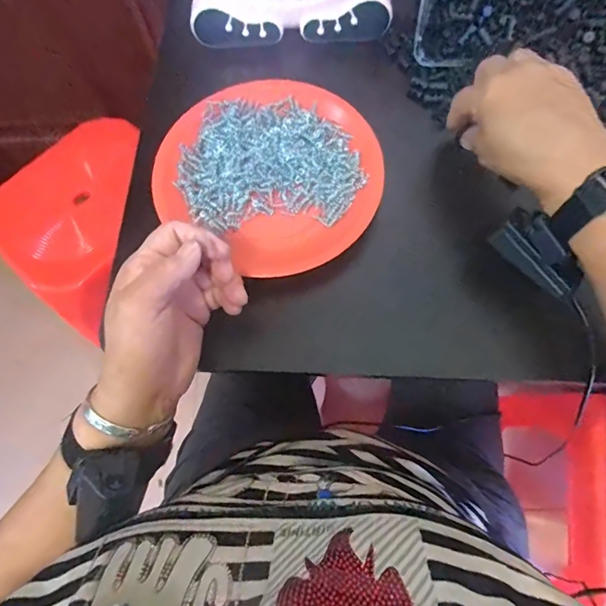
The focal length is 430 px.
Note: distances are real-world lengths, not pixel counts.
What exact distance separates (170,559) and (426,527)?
12.8 cm

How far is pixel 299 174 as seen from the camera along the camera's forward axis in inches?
15.31

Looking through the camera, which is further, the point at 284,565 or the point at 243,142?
the point at 243,142

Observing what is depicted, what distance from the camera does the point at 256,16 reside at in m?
0.426

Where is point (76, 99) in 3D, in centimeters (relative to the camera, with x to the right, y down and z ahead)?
(-63.3, -56.8, 121.0)

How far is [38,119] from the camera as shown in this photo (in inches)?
45.30

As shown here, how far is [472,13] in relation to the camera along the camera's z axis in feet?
1.324

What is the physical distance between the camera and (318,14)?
425 mm

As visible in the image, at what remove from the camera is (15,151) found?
3.855 ft

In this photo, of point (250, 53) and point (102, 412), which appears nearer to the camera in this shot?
point (102, 412)

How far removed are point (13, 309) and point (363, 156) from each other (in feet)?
4.077

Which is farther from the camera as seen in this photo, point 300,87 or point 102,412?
point 300,87

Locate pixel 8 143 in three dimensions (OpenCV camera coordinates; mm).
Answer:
(-782, -422, 1149)

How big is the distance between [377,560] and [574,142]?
28.2 centimetres

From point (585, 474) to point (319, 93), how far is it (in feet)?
1.965

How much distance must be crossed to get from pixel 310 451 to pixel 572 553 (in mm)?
475

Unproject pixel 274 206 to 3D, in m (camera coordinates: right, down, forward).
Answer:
(-0.025, -0.086, 0.389)

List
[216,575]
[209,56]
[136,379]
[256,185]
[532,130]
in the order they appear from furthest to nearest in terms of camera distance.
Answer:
1. [209,56]
2. [256,185]
3. [532,130]
4. [136,379]
5. [216,575]

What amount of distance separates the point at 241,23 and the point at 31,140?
1023mm

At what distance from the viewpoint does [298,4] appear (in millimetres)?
425

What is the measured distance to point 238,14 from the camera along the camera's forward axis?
42.2 cm

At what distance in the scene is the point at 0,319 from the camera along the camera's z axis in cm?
123.9

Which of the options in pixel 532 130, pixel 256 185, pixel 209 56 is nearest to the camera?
pixel 532 130
